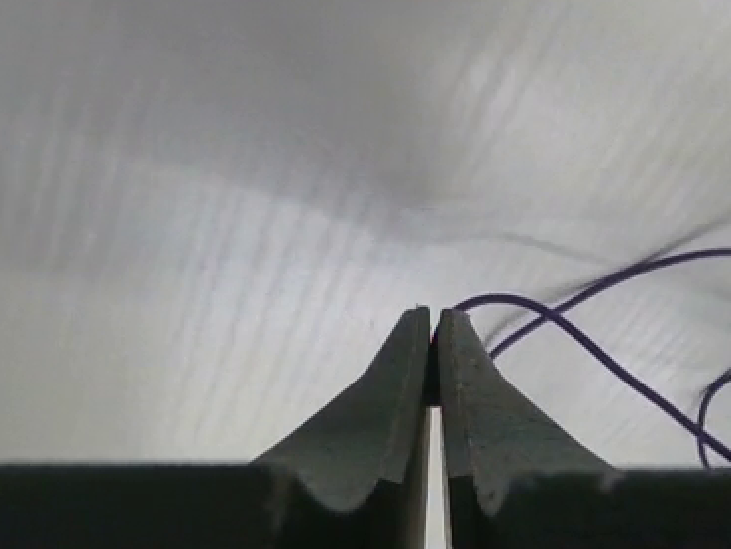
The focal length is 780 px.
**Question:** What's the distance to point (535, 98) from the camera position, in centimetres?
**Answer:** 13.4 cm

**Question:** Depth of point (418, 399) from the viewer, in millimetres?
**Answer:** 101 mm

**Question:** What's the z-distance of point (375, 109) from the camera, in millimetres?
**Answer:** 135 mm

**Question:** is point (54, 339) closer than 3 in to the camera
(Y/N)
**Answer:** N

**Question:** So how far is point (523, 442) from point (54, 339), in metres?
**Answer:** 0.121 m

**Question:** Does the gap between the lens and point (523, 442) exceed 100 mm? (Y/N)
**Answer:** N

